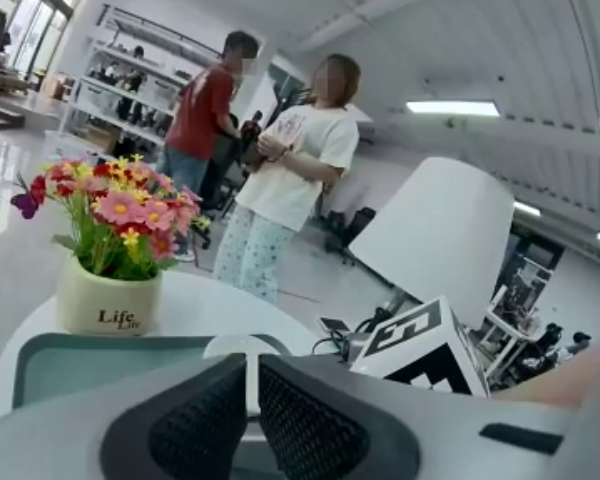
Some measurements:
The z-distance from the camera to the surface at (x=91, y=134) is 224 centimeters.
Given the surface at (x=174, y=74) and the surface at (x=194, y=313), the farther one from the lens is the surface at (x=174, y=74).
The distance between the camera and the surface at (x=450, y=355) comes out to 12 centimeters.
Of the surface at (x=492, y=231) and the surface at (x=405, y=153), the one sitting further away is the surface at (x=405, y=153).
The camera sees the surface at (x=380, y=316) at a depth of 38 centimeters.
